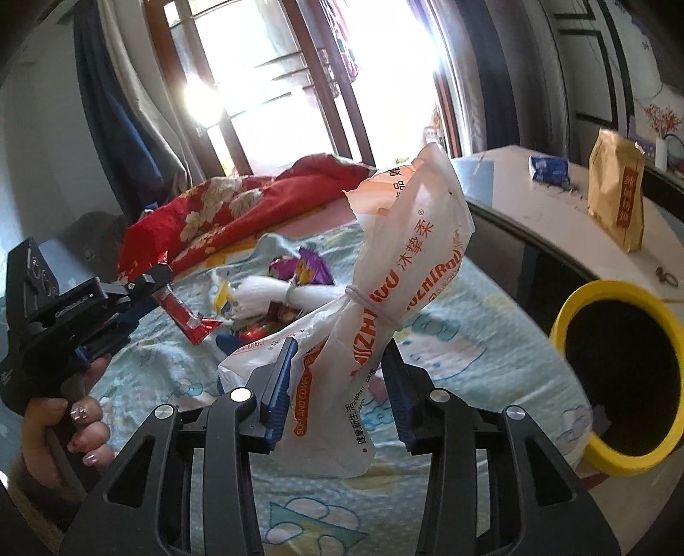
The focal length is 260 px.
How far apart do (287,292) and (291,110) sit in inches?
62.78

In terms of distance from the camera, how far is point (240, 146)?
4.573 ft

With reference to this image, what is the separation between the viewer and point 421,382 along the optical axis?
3.33 inches

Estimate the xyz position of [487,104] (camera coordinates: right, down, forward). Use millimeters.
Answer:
(954, -1143, 1211)

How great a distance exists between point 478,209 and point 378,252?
715 millimetres

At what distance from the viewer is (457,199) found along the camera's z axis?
0.335ft

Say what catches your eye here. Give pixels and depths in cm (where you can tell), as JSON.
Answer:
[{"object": "white roll", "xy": [295, 295], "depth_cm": 23.4}, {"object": "blue packet", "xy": [549, 169], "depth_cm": 62.0}, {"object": "red wrapper", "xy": [186, 314], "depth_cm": 17.3}, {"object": "tied white-and-orange plastic bag", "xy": [411, 261], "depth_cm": 10.3}, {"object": "yellow-rimmed bin", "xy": [567, 312]}, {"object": "white table", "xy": [556, 201], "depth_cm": 54.3}]

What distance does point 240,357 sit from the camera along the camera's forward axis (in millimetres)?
119

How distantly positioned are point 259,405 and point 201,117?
177.7cm

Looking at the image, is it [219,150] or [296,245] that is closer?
[296,245]

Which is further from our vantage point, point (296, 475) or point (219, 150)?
point (219, 150)

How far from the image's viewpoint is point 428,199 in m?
0.101

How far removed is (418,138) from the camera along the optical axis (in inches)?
97.93

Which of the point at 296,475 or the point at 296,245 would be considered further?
the point at 296,245

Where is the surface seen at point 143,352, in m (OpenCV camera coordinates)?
(-0.319, 0.115, 0.326)

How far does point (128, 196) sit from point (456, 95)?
2.088 meters

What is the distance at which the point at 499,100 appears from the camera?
1.204 meters

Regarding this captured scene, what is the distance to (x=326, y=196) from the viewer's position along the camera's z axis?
1.822 feet
